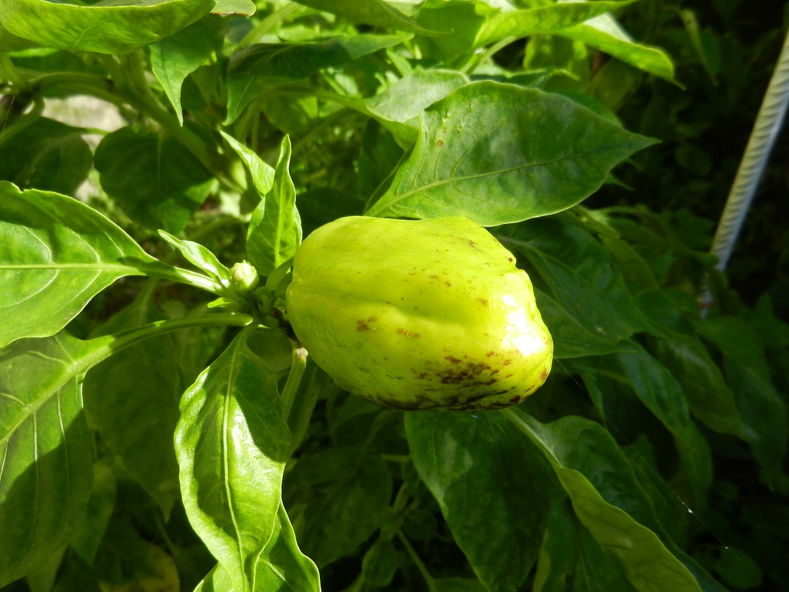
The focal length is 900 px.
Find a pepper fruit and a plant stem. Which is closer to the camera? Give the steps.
Pepper fruit: at (418, 313), depth ≈ 23.4 cm
Plant stem: at (163, 328), depth ≈ 31.0 cm
Comparison: 23.4 < 31.0
Closer to the camera: pepper fruit
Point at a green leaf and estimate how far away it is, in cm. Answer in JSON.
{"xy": [504, 157], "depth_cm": 30.7}
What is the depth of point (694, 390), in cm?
41.1
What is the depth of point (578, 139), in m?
0.303
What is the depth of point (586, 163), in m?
0.302
